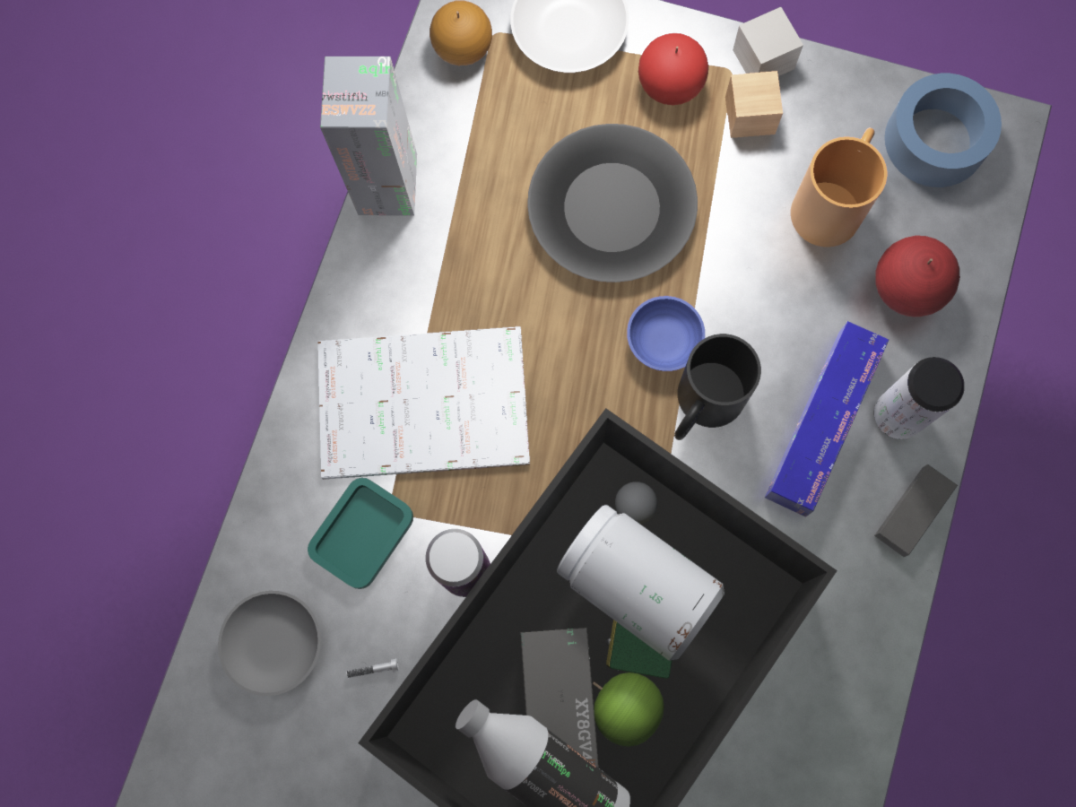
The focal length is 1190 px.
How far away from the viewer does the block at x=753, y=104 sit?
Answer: about 1.28 meters
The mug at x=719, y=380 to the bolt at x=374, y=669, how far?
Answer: about 0.46 meters
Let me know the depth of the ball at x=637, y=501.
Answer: about 1.19 meters
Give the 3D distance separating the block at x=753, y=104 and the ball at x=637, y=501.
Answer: about 0.45 meters
